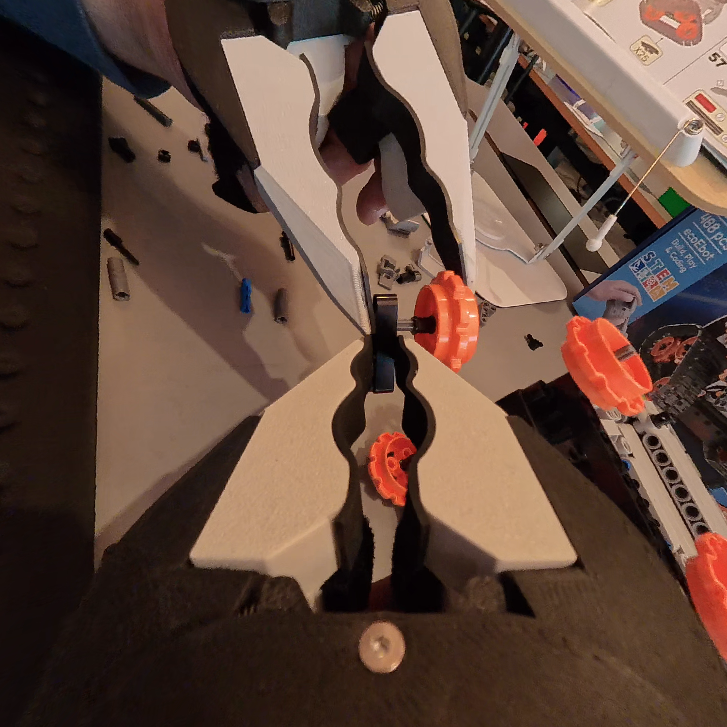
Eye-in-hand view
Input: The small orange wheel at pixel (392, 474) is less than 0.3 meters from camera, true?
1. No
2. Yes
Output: 2
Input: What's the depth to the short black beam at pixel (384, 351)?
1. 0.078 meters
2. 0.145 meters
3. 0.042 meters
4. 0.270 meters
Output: 2
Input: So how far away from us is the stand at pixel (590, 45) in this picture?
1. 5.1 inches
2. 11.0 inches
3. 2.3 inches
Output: 2
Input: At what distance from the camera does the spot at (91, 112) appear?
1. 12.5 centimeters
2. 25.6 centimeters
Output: 2
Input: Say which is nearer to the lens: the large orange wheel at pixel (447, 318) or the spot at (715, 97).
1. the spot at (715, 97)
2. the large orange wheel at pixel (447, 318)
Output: 2
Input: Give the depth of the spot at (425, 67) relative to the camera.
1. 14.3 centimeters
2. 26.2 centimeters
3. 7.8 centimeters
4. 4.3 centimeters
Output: 1
